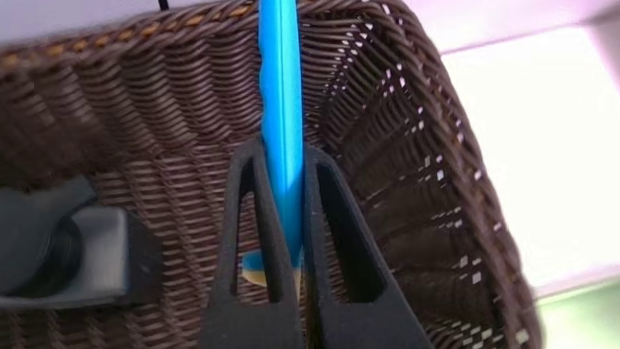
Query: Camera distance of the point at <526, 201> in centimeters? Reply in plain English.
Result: Somewhere near 32.2 centimeters.
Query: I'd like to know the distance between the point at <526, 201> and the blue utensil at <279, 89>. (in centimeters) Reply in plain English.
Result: It's about 25.4 centimeters.
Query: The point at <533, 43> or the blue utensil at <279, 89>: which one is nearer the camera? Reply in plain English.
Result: The blue utensil at <279, 89> is the nearer one.
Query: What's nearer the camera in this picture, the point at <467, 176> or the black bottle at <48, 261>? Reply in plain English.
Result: The black bottle at <48, 261> is closest.
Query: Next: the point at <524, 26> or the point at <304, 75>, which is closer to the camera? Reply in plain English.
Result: The point at <304, 75> is closer.
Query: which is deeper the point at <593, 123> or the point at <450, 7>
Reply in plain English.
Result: It's the point at <593, 123>.
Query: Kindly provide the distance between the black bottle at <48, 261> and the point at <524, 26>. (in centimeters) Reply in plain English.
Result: That's roughly 33.2 centimeters.
